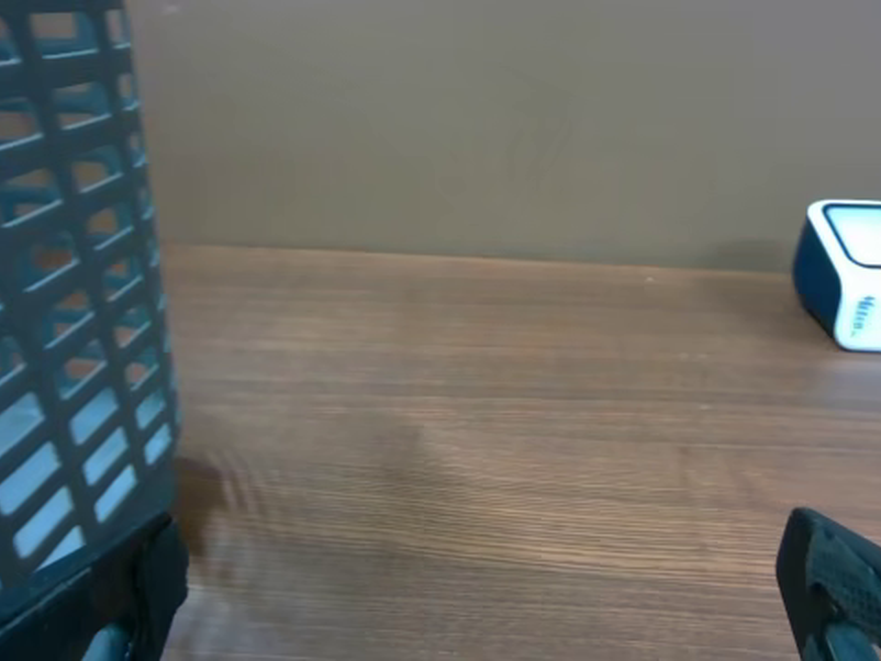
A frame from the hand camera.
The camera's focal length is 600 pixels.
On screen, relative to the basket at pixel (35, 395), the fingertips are lower.
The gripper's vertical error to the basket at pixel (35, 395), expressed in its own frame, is 36 millimetres down.
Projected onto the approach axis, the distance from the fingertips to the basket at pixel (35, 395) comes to 100 millimetres.
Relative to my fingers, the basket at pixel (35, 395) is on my left.
